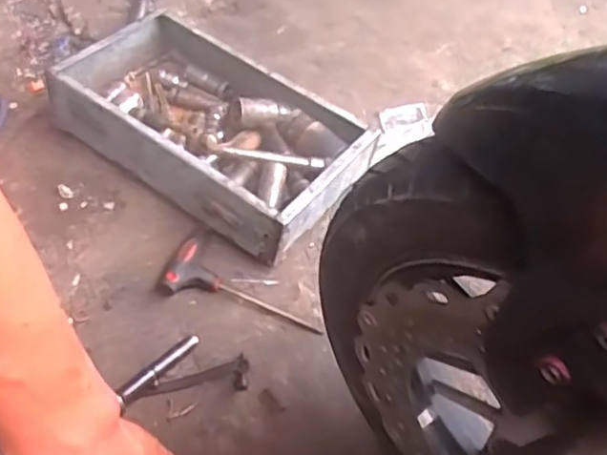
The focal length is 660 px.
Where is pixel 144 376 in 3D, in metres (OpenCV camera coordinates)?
(-0.143, 0.134, 0.587)

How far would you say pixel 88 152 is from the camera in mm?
776

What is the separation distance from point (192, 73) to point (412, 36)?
15.34 inches

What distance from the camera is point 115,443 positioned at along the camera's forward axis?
0.33 meters

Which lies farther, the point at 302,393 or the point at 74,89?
the point at 74,89

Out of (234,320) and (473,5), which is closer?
(234,320)

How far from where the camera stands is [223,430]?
0.60 meters

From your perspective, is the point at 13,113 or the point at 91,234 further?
the point at 13,113

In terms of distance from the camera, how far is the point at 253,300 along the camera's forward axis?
67.4 cm

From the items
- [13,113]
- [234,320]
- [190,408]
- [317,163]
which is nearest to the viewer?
[190,408]

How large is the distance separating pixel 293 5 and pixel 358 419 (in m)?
0.69

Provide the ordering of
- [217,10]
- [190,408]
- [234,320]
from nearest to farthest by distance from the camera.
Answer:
[190,408]
[234,320]
[217,10]

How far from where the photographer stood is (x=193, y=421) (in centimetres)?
59.6

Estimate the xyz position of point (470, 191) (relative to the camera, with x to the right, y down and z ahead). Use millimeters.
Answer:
(82, -18, 326)

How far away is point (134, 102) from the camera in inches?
31.48

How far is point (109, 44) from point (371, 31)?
1.385ft

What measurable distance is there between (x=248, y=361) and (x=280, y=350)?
0.109 ft

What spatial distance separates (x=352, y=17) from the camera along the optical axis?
1031 mm

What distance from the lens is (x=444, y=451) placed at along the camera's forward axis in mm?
532

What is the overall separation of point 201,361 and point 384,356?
0.24 metres

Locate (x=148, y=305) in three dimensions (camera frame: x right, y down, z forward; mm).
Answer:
(-160, 81, 671)

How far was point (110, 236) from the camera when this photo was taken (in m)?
0.72

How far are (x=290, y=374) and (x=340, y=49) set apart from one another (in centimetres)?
54.7
